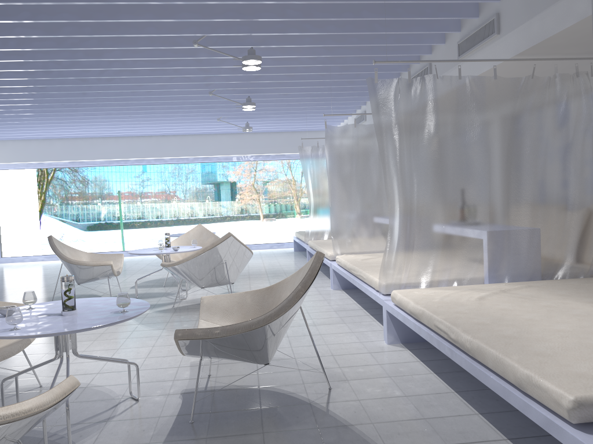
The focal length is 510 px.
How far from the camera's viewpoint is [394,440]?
2186 millimetres

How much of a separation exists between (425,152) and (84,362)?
108 inches

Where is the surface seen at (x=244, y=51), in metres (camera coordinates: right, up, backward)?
(-0.51, 1.67, -5.02)

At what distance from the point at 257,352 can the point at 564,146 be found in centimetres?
274

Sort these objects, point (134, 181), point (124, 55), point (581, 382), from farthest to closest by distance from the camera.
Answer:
point (134, 181) > point (124, 55) > point (581, 382)

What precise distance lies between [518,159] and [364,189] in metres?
2.28

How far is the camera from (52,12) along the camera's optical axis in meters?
3.83

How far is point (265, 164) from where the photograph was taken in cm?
1246

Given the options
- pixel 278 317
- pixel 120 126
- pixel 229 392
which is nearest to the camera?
pixel 278 317

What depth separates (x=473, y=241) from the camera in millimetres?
3685

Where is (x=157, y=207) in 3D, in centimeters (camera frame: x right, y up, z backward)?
(-332, 34, -1223)

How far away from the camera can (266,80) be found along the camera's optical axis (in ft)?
20.0

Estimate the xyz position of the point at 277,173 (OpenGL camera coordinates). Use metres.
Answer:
(-0.46, 1.18, -12.50)

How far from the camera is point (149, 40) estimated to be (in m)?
4.59

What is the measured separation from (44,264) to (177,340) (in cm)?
861

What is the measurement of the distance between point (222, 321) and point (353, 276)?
2.02m

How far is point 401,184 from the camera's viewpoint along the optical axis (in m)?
3.57

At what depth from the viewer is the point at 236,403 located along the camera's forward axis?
8.73ft

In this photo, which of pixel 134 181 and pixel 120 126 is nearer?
pixel 120 126

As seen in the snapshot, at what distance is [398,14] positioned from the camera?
4.10 m

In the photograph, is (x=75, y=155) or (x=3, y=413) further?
(x=75, y=155)

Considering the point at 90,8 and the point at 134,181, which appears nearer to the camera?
the point at 90,8

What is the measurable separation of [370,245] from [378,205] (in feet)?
1.53
